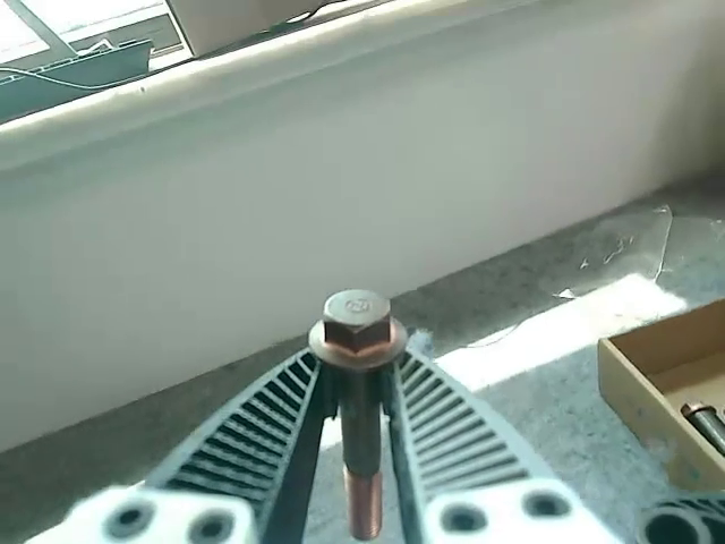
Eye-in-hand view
Prompt: How much distance separates the camera from the point at (x=245, y=351)?
(a) 244 millimeters
(b) 511 millimeters
Response: (b)

Prompt: Between the point at (x=245, y=351) and the point at (x=154, y=139), what's the distance?
(a) 559 millimeters
(b) 349 millimeters
(c) 896 millimeters
(d) 218 millimeters
Response: (d)

Prompt: Checking: how far is the point at (x=410, y=95) from my camera right now?
(a) 456 millimeters
(b) 966 millimeters
(c) 2048 millimeters
(d) 215 millimeters
Response: (a)

Prompt: How far off is the point at (x=154, y=139) from whoever took this picture?
(a) 1468 millimeters
(b) 405 millimeters
(c) 956 millimeters
(d) 622 millimeters
Response: (b)

